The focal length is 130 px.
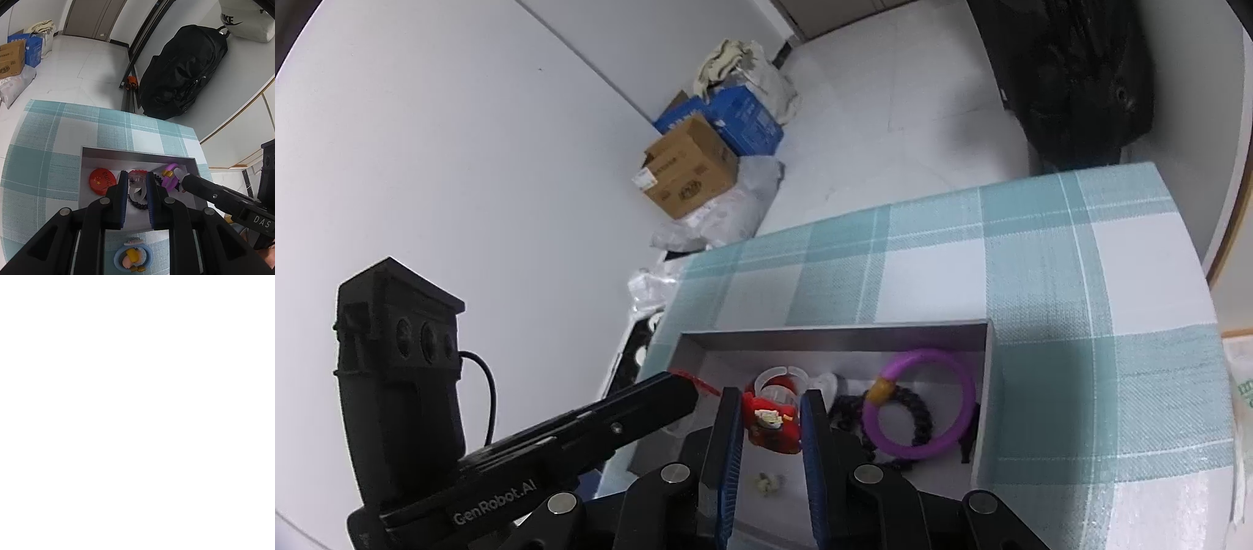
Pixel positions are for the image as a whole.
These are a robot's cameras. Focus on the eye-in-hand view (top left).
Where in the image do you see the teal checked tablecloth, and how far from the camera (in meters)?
(52,158), 0.166 meters

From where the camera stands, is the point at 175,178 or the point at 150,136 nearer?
the point at 175,178

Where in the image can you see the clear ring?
(136, 190)

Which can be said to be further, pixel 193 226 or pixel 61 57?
pixel 61 57

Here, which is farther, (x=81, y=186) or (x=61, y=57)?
(x=61, y=57)

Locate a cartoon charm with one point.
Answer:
(133, 257)

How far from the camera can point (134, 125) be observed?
0.285 m

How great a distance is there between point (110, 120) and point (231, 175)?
57.86 inches

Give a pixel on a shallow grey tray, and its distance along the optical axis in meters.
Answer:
(136, 155), 0.171 meters

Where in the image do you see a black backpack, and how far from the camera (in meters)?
(183, 70), 0.365 meters

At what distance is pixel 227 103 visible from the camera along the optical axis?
1.145ft

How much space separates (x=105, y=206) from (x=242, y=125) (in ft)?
1.794

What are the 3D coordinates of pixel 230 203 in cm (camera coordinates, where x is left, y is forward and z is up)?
(-8.1, 8.0, -5.6)

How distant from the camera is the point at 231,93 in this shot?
0.333 meters

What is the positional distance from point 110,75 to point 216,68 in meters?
1.014

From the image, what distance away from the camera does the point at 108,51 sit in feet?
5.035

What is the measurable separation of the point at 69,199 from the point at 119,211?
0.120m

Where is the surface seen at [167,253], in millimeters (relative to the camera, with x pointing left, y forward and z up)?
(-51, 148, -191)

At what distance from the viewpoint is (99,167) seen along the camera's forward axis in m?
0.187

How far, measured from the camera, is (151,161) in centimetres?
19.2

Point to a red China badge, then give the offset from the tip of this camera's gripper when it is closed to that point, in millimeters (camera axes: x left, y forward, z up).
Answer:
(101, 181), offset (51, 47, -21)

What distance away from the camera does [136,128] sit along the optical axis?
11.04 inches

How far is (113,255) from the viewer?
0.122 metres
